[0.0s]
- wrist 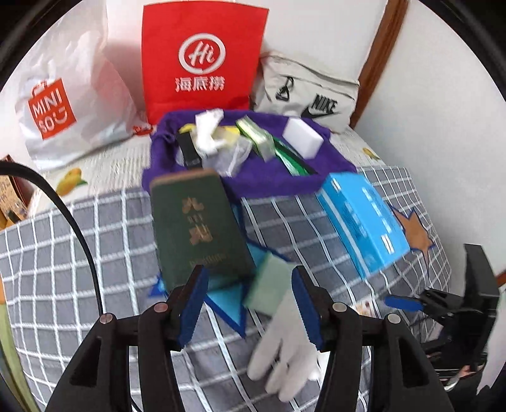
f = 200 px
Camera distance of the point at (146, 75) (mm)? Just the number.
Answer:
251
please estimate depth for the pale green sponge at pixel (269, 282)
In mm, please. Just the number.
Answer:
206
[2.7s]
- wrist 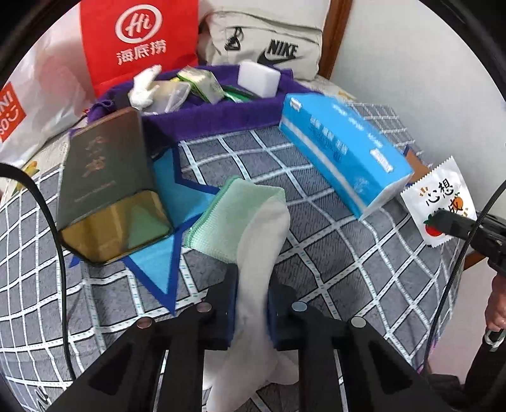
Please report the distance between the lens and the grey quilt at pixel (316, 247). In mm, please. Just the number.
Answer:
151
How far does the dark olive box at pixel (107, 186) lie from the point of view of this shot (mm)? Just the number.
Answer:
91
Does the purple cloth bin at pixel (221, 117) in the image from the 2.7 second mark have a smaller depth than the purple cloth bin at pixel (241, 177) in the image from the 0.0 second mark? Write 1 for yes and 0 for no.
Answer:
1
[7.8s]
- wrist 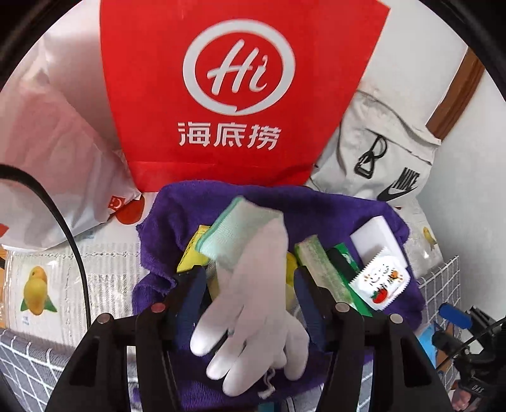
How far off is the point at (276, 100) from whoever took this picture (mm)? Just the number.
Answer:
142
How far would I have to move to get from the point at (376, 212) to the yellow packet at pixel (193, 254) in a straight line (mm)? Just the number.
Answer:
271
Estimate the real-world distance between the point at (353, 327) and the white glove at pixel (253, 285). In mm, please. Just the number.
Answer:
83
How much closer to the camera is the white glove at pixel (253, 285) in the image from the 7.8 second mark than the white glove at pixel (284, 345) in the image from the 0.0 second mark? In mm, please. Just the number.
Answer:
30
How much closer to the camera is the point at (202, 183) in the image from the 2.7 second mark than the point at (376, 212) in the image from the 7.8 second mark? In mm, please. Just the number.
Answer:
86
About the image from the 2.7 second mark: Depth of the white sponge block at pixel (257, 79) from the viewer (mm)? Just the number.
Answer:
265
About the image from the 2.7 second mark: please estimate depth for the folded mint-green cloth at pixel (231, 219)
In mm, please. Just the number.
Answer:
134
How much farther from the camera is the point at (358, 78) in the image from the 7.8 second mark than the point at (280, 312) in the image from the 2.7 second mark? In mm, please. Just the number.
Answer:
46
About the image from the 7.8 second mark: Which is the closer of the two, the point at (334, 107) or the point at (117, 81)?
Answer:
point at (117, 81)
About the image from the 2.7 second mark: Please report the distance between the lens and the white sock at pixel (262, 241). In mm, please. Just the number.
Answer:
116
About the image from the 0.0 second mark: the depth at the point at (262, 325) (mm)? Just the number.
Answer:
185
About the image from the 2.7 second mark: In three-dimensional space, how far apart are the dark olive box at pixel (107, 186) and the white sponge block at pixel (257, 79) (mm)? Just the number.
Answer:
295
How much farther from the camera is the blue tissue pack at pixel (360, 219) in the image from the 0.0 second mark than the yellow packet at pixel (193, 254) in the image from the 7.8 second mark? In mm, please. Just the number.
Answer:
67
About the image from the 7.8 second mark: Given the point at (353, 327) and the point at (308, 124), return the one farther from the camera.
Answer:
point at (308, 124)
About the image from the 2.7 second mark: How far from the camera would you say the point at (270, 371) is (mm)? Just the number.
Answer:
82
